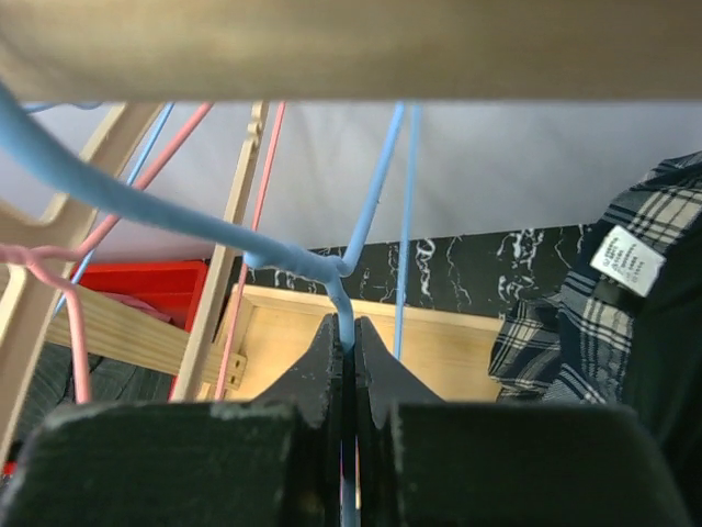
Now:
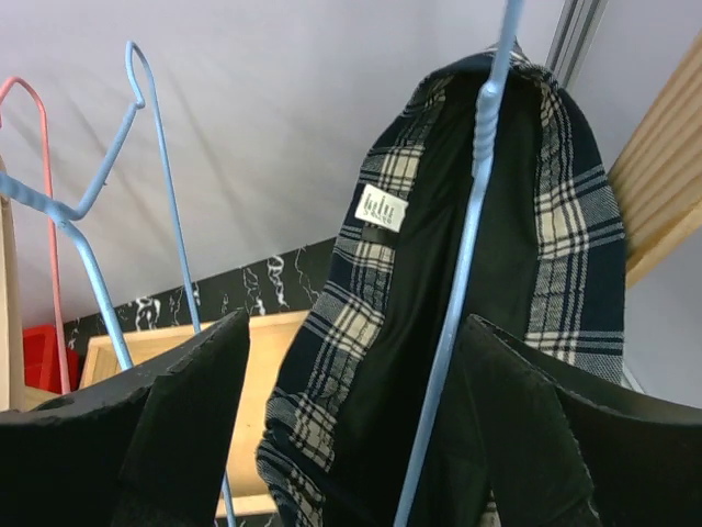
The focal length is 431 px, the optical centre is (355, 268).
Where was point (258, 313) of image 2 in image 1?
[395, 296]
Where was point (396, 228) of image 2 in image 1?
[642, 291]
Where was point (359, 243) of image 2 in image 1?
[588, 300]
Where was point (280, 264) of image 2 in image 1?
[430, 249]
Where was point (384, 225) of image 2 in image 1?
[626, 284]
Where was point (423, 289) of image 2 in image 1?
[680, 395]
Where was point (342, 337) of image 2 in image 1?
hidden
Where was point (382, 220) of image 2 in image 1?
[625, 276]
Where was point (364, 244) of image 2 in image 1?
[595, 303]
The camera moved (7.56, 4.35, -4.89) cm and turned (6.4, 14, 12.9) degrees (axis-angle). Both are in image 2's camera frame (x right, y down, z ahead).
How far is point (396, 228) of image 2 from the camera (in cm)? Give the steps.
In image 1: (642, 291)
Lens distortion: small
With the camera's turn undone = (642, 291) rotated by (-6.4, -14, -12.9) degrees = (514, 287)
Parallax in x = 514 - 396 = 118 px
Pixels from centre = 514 - 355 = 159 px
Depth = (focal length * move right - pixels from centre * move ahead) / parallax = (431 * 7.56 - 159 * (-4.89)) / 118 = (3258.36 - (-777.51)) / 118 = 4035.87 / 118 = 34.2 cm
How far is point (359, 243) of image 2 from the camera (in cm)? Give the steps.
In image 1: (588, 300)
Lens distortion: small
With the camera's turn undone = (588, 300) rotated by (-6.4, -14, -12.9) degrees = (474, 306)
Parallax in x = 474 - 359 = 115 px
Pixels from centre = 474 - 355 = 119 px
Depth = (focal length * move right - pixels from centre * move ahead) / parallax = (431 * 7.56 - 119 * (-4.89)) / 115 = (3258.36 - (-581.91)) / 115 = 3840.27 / 115 = 33.4 cm
